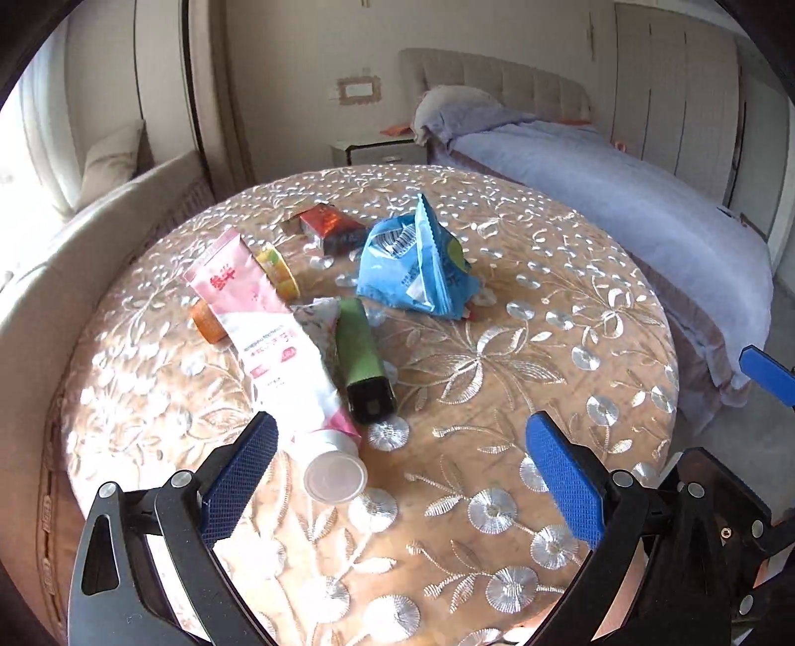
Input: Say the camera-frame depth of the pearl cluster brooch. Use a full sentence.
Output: I can't tell, because I don't see any pearl cluster brooch.
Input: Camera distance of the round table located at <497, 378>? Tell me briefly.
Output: I'd estimate 189 mm.
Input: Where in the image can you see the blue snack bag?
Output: <418, 264>
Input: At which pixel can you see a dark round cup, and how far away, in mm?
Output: I don't see the dark round cup anywhere in the frame.
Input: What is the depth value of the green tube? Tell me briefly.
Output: Maybe 175 mm.
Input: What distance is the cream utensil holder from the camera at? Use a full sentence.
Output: I can't find the cream utensil holder in this picture.
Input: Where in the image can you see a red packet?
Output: <331, 229>
